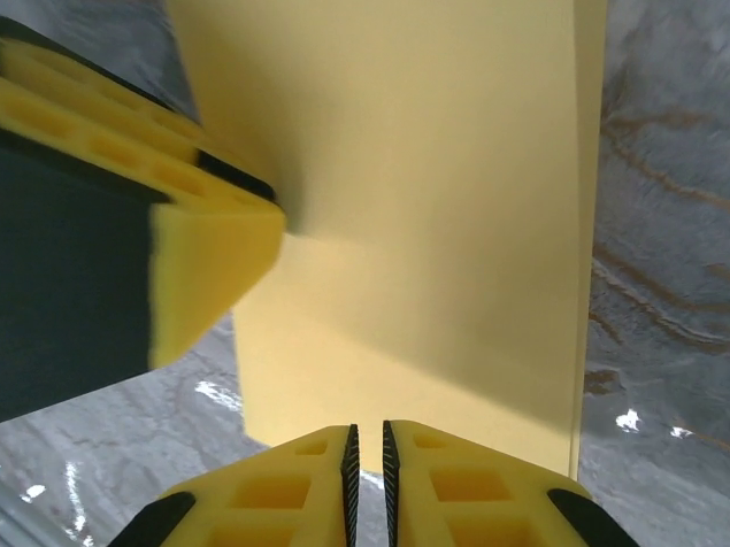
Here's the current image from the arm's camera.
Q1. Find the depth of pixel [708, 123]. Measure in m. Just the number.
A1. 0.075

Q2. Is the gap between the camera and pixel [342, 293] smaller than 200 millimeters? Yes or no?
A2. yes

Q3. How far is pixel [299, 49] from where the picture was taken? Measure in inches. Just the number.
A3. 4.1

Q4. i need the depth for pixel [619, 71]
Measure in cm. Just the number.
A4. 7.8

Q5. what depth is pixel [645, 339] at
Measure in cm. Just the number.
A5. 8.8

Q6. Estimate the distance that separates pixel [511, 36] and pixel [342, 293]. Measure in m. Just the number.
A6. 0.069

